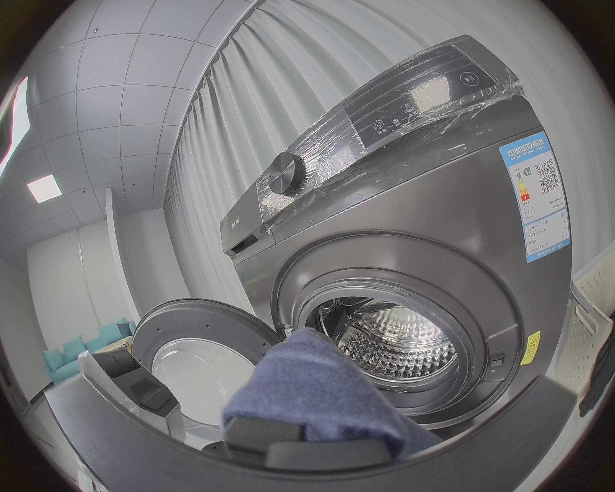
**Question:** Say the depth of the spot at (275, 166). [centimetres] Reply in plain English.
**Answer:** It's about 22.2 centimetres away.

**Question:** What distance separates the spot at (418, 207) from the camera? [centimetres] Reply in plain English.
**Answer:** It's 14.1 centimetres away.

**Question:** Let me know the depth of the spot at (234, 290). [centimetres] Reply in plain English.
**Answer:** That's 157.3 centimetres.

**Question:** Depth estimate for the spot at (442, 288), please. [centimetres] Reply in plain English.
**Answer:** Looks like 15.2 centimetres.

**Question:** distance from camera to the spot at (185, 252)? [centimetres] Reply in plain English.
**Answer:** Close to 253.9 centimetres.

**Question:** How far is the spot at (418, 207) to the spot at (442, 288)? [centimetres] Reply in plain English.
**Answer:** 9.6 centimetres or so.

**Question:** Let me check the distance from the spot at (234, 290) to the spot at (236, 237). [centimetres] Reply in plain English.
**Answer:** Close to 144.0 centimetres.

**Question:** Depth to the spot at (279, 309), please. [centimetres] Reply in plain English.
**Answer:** Roughly 35.7 centimetres from the viewpoint.

